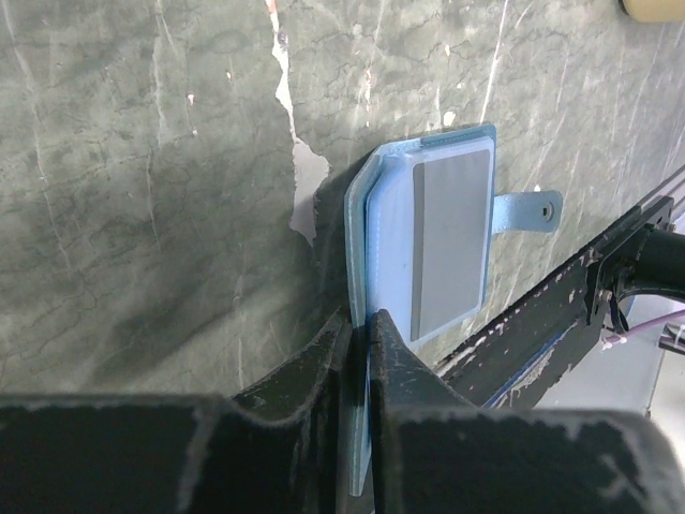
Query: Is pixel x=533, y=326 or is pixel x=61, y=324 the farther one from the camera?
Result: pixel x=533, y=326
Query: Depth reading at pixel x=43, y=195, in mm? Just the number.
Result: 118
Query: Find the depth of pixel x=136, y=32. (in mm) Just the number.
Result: 121
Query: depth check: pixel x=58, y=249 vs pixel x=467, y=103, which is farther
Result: pixel x=467, y=103
